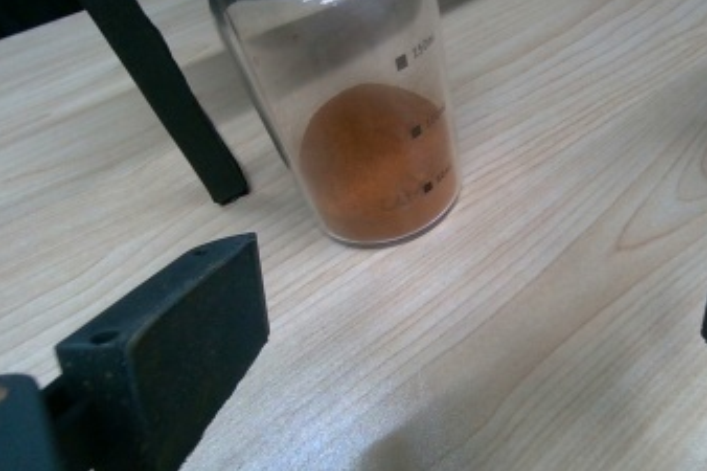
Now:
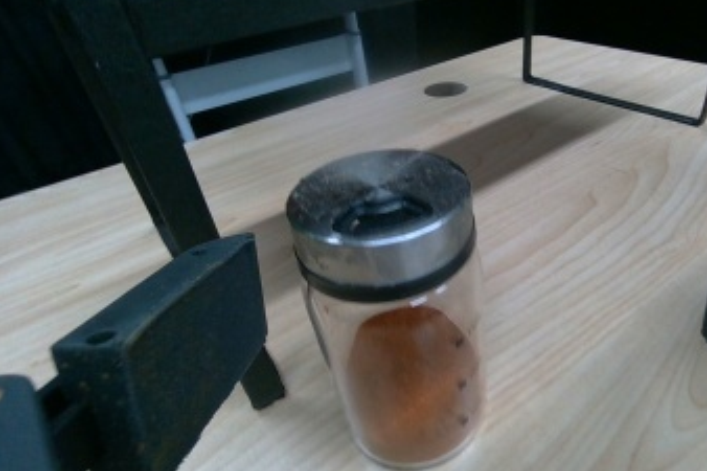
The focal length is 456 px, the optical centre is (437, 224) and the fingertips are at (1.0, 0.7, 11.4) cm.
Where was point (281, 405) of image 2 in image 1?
[244, 200]
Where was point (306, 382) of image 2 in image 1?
[271, 180]
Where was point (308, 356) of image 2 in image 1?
[273, 159]
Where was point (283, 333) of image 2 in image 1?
[249, 146]
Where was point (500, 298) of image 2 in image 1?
[490, 93]
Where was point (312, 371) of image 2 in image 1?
[278, 171]
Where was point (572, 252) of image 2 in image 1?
[578, 45]
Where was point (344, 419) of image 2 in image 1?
[306, 206]
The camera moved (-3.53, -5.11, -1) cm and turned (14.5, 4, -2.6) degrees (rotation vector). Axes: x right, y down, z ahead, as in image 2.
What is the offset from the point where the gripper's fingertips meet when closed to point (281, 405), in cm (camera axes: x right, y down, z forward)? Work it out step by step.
Same point in image 1: (244, 200)
Lens distortion: small
Without the rotation = (244, 200) rotated by (-14.5, -4, 2.6) degrees = (200, 308)
Disparity in y = 308 - 405 = -97 px
Pixels from centre = 308 - 224 = 84 px
Depth = (focal length * move down - pixels from centre * move ahead) / disparity = (456 * (-5.11) - 84 * (-1)) / (-97) = (-2330.16 - (-84)) / (-97) = -2246.16 / (-97) = 23.2 cm
Right of the camera = (x - centre x) * depth / focal length = (281 - 437) * 23.2 / 456 = -7.9 cm
Down from the camera = (y - centre y) * depth / focal length = (405 - 224) * 23.2 / 456 = 9.2 cm
Offset = (right, down, depth) - fingertips = (-7.9, 9.2, 23.2) - (1.0, 0.7, 11.4) = (-8.9, 8.5, 11.8) cm
Between the fingers? no
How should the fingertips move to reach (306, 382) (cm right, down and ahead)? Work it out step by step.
Same point in image 1: (271, 180)
Lens distortion: small
Without the rotation = (271, 180) rotated by (-14.5, -4, 2.6) degrees = (232, 288)
Disparity in y = 288 - 382 = -94 px
Pixels from centre = 288 - 224 = 64 px
Depth = (focal length * move down - pixels from centre * move ahead) / disparity = (456 * (-5.11) - 64 * (-1)) / (-94) = (-2330.16 - (-64)) / (-94) = -2266.16 / (-94) = 24.1 cm
Right of the camera = (x - centre x) * depth / focal length = (306 - 437) * 24.1 / 456 = -6.9 cm
Down from the camera = (y - centre y) * depth / focal length = (382 - 224) * 24.1 / 456 = 8.4 cm
Offset = (right, down, depth) - fingertips = (-6.9, 8.4, 24.1) - (1.0, 0.7, 11.4) = (-7.9, 7.7, 12.7) cm
Between the fingers? no
